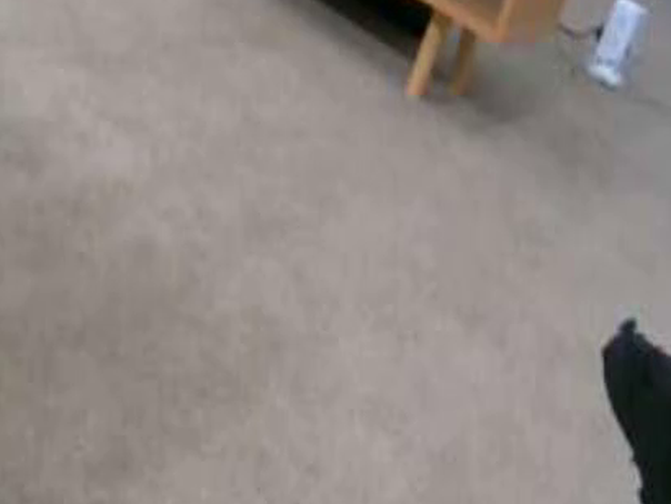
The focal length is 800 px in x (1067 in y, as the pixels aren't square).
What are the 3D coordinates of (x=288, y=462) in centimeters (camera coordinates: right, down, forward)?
(-4.7, 15.7, 78.1)

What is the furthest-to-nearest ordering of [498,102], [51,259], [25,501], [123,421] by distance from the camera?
1. [498,102]
2. [51,259]
3. [123,421]
4. [25,501]

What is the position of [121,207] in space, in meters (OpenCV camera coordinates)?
(-0.275, -0.043, 1.003)

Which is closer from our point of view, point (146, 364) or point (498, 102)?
point (146, 364)

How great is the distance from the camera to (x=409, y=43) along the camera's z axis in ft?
6.437

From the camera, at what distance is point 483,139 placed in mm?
1653

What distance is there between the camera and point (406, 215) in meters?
1.285

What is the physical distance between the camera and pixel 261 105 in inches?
54.81

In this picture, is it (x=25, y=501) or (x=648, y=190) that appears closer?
(x=25, y=501)

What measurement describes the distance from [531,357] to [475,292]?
115mm

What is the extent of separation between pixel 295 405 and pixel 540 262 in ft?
2.008

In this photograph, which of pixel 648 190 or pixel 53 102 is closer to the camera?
pixel 53 102

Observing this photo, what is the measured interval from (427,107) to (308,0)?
409mm

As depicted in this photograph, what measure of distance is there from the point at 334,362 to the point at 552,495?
0.861ft

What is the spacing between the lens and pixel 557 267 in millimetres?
1340

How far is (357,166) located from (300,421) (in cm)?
57.8

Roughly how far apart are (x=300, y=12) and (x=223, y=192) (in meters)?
0.793

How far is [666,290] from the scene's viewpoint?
142.8 cm

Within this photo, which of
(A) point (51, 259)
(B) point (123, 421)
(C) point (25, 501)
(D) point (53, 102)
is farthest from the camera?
(D) point (53, 102)

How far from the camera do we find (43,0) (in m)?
1.390

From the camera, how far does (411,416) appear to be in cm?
91.0

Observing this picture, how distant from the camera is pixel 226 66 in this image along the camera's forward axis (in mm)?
1461

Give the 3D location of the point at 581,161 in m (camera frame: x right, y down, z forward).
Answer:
(0.500, -0.134, 1.764)
